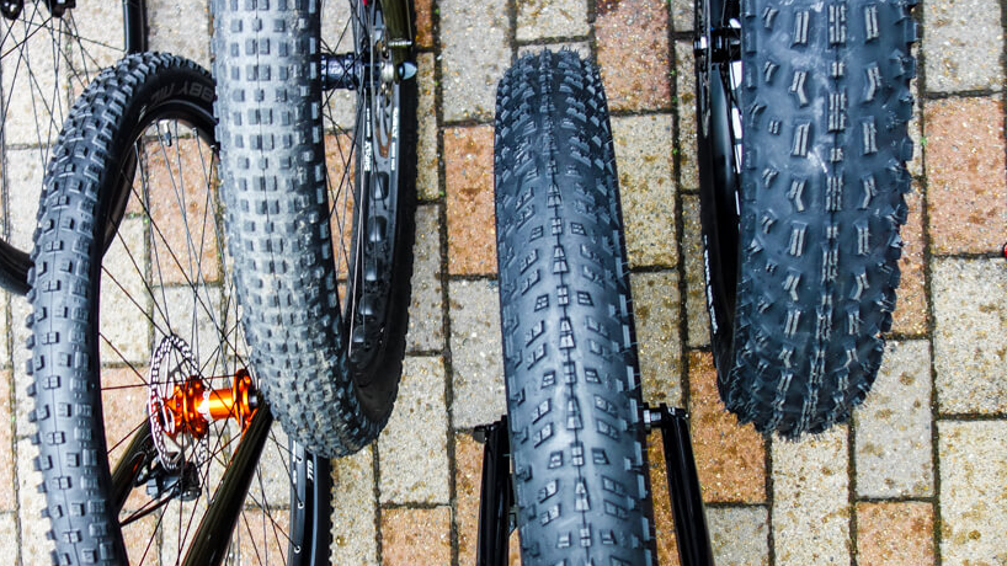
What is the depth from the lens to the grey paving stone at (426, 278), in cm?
232.4
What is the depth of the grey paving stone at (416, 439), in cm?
232.4
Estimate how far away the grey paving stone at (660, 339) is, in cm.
224.8
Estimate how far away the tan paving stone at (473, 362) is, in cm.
230.5
